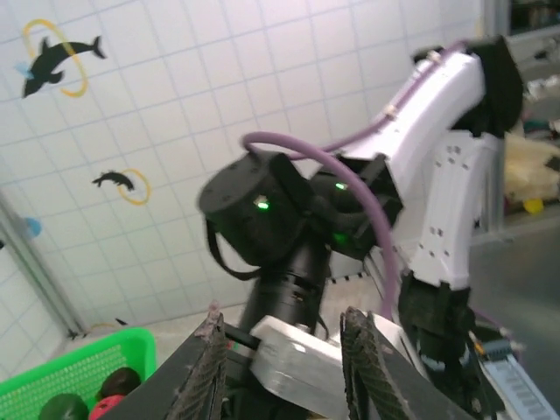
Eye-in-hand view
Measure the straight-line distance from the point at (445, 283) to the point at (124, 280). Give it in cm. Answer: 69.9cm
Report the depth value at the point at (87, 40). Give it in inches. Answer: 24.1in
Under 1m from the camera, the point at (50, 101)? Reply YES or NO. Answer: YES
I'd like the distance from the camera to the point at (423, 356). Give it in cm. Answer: 49.0cm
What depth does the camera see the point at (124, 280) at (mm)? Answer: 813mm
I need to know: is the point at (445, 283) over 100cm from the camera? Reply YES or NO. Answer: NO
